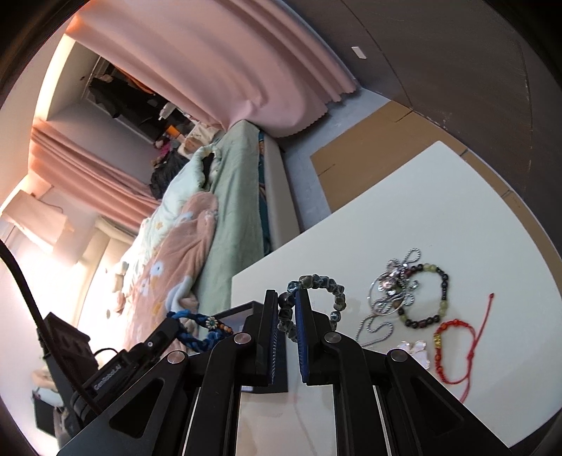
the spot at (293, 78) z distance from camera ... 109 cm
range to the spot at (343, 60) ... 108 cm
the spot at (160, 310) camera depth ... 44 cm
